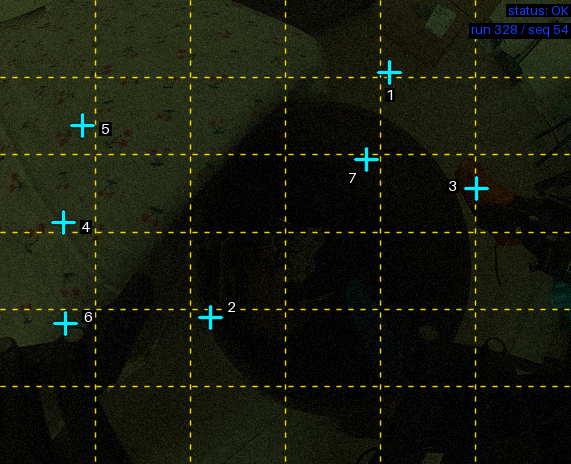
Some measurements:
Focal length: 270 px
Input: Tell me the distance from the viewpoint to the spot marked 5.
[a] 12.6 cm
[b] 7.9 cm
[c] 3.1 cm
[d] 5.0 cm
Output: [a] 12.6 cm
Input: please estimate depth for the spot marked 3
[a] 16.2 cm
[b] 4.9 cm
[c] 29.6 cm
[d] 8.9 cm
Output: [a] 16.2 cm
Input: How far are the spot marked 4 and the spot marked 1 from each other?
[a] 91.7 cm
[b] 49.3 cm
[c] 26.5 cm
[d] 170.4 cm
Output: [a] 91.7 cm
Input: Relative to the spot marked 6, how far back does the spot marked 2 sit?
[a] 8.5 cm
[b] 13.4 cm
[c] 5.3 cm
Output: [c] 5.3 cm
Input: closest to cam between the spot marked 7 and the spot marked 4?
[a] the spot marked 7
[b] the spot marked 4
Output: [b] the spot marked 4
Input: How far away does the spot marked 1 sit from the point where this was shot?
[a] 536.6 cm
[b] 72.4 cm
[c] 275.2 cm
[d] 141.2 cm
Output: [b] 72.4 cm
